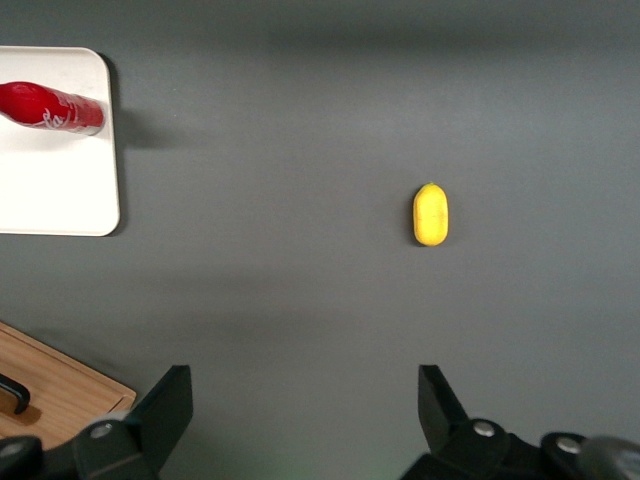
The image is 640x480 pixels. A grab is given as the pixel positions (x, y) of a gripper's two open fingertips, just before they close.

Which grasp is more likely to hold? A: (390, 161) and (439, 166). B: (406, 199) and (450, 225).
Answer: B

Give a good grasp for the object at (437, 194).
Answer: [[404, 213], [450, 212]]

